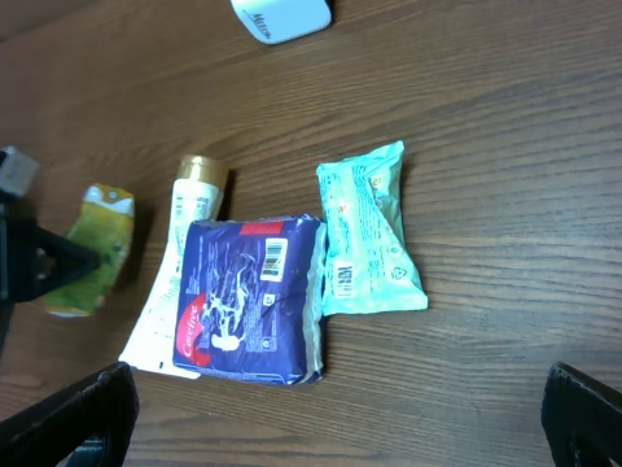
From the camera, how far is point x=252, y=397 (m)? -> Around 0.378 m.
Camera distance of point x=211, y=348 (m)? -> Close to 0.337 m.
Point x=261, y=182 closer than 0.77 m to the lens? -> yep
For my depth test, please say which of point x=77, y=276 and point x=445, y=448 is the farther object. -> Point x=77, y=276 is the more distant one.
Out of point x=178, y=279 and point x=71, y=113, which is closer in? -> That would be point x=178, y=279.
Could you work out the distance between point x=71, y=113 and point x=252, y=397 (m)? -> The distance is about 0.493 m.
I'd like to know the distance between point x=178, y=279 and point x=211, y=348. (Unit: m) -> Best guess: 0.091 m.
